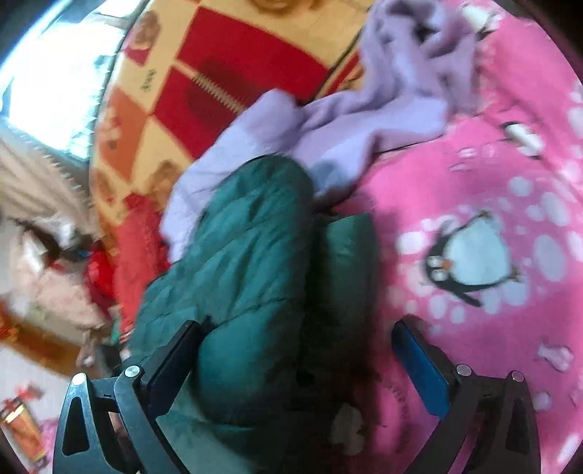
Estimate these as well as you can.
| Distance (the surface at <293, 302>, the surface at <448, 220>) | 10.0cm. |
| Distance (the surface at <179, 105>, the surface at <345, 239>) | 40.9cm. |
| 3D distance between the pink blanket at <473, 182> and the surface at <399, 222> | 5.9cm. |
